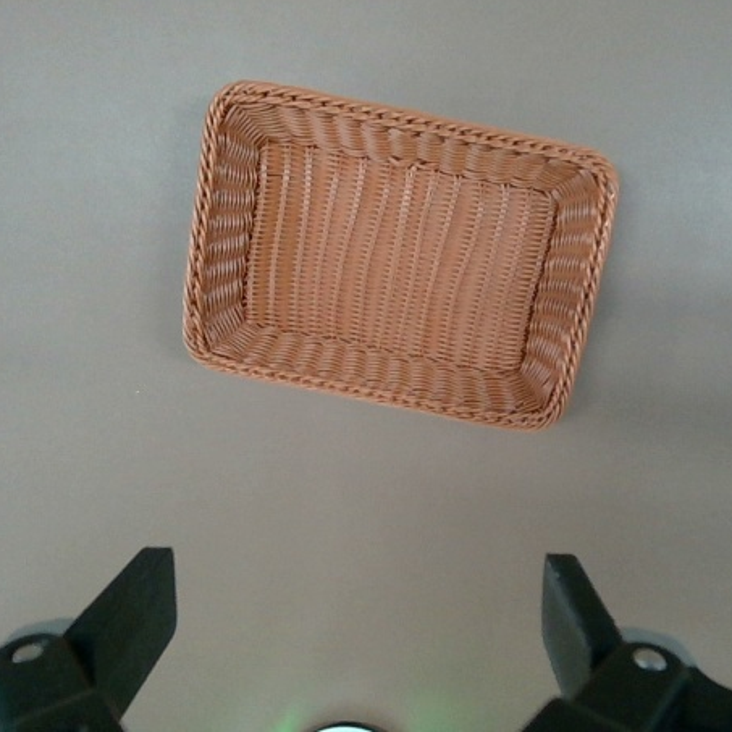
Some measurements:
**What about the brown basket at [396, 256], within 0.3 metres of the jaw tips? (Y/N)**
N.

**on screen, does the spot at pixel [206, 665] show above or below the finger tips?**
Below.

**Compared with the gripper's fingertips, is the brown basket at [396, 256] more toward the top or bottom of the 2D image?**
Top.

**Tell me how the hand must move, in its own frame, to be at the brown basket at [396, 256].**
Right 0.007 metres, up 0.113 metres, forward 0.433 metres.

